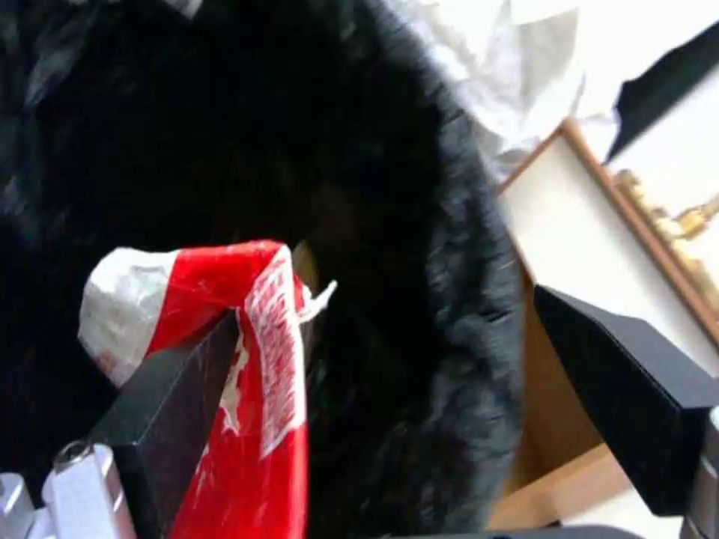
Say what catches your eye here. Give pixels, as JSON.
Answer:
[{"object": "red wrapper", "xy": [255, 358]}]

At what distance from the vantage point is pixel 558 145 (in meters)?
0.654

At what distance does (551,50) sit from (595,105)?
30.6cm

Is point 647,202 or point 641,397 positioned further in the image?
point 647,202

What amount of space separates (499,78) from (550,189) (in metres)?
0.181

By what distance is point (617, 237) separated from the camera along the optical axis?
21.44 inches

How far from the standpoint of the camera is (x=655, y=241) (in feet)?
1.662

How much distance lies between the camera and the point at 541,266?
0.624 m

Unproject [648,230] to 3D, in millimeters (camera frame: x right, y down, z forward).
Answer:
(407, -37, 515)

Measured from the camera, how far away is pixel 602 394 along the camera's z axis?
97mm

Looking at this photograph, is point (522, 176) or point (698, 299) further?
point (522, 176)

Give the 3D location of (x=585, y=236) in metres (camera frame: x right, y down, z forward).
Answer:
(0.358, -0.036, 0.581)

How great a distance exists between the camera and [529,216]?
66.5cm

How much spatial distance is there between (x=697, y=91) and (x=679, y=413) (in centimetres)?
102.3

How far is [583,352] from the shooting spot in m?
0.104

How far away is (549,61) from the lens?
53.3cm

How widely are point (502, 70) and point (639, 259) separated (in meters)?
0.284

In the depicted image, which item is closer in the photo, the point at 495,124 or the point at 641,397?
the point at 641,397
